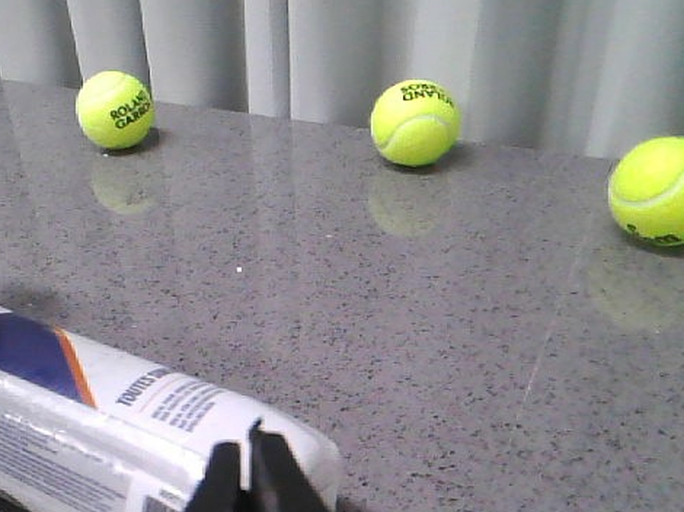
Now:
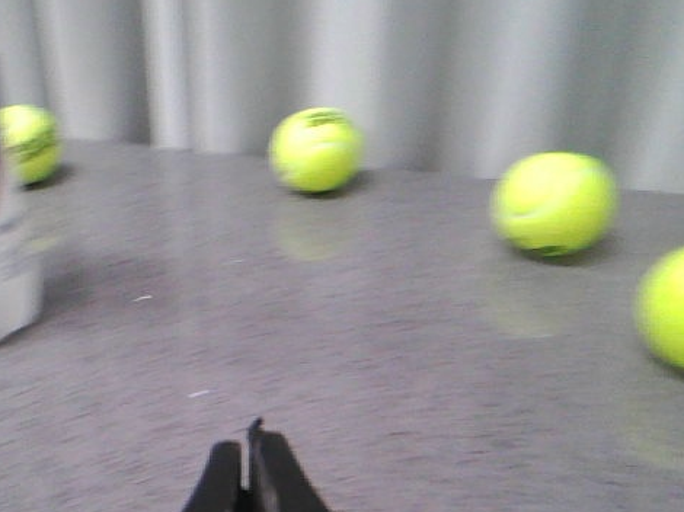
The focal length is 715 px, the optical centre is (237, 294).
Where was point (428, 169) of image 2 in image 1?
[533, 145]
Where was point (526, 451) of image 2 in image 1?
[641, 453]
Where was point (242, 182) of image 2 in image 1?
[335, 153]
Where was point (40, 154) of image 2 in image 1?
[131, 121]
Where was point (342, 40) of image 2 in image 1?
[450, 7]
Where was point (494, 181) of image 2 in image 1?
[603, 161]
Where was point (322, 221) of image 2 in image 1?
[419, 198]
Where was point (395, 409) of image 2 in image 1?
[500, 399]
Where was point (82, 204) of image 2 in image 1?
[174, 171]
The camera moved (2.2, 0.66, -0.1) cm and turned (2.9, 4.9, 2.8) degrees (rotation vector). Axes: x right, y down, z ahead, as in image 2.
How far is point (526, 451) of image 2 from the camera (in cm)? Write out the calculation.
Match in image 1: (641, 453)
Lens distortion: small
With the camera's turn undone = (641, 453) rotated by (-2.9, -4.9, -2.8) degrees = (576, 466)
Parallax in x = 576 - 526 = 50 px
Pixels from centre = 576 - 237 = 339 px
Depth = (focal length * move right - pixels from centre * move ahead) / parallax = (715 * 2.2 - 339 * (-0.1)) / 50 = (1573 - (-33.9)) / 50 = 1606.9 / 50 = 32.1 cm
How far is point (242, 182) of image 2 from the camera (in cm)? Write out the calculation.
Match in image 1: (335, 153)
Lens distortion: small
With the camera's turn undone = (335, 153) rotated by (-2.9, -4.9, -2.8) degrees = (267, 188)
Parallax in x = 267 - 242 = 25 px
Pixels from centre = 267 - 237 = 30 px
Depth = (focal length * move right - pixels from centre * move ahead) / parallax = (715 * 2.2 - 30 * (-0.1)) / 25 = (1573 - (-3)) / 25 = 1576 / 25 = 63.0 cm
